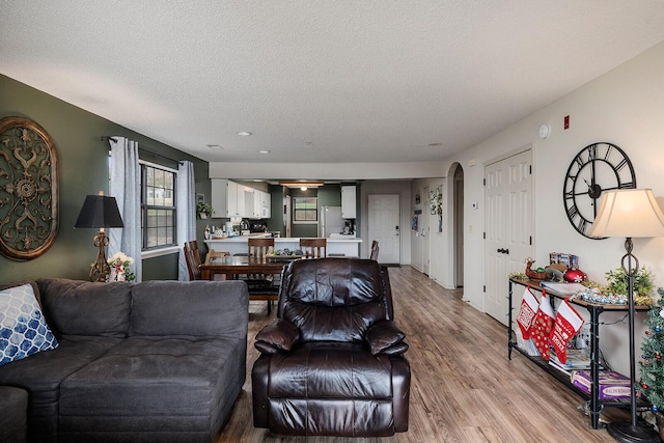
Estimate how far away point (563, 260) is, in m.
3.129
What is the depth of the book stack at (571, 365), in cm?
257.8
